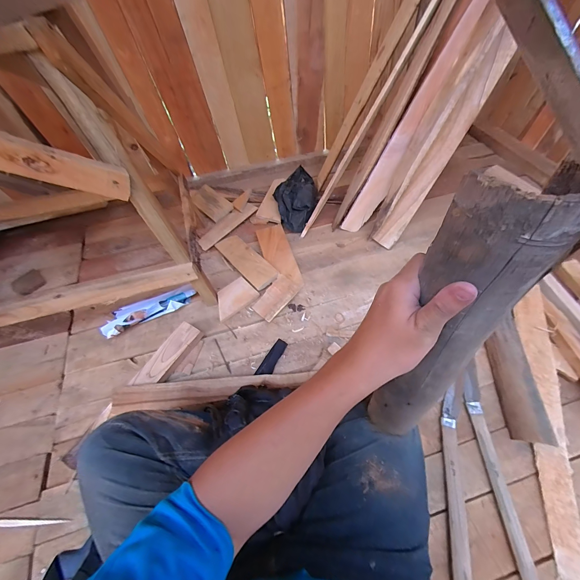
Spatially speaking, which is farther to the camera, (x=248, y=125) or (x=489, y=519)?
(x=248, y=125)

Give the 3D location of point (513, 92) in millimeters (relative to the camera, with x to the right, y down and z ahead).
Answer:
(949, -840, 1173)

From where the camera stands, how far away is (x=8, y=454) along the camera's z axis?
0.63 metres

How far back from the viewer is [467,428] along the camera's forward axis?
621mm

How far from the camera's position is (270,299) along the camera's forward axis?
0.81 metres

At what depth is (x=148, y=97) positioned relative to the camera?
0.87 metres

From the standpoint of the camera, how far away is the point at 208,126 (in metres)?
0.98

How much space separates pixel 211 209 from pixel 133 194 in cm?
53.2

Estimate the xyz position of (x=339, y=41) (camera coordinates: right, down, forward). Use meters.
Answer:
(0.164, -0.826, 0.918)

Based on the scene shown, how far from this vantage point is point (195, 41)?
0.80 metres

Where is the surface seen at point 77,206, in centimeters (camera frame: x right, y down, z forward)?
(-67.2, -26.5, 87.2)

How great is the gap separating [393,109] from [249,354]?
2.628ft

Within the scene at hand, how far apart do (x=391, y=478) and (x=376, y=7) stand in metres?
1.28

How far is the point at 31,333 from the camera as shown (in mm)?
783

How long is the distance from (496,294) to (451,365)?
110 mm

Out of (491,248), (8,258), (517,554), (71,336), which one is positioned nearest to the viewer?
(491,248)

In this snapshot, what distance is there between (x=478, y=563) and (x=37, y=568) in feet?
2.68

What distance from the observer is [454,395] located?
66.0 cm

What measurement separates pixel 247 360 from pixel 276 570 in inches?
16.58

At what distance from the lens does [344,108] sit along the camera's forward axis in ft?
3.60

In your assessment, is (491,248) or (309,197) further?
(309,197)

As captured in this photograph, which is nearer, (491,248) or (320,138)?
(491,248)

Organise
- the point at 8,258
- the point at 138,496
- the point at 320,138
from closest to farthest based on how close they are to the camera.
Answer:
the point at 138,496
the point at 8,258
the point at 320,138
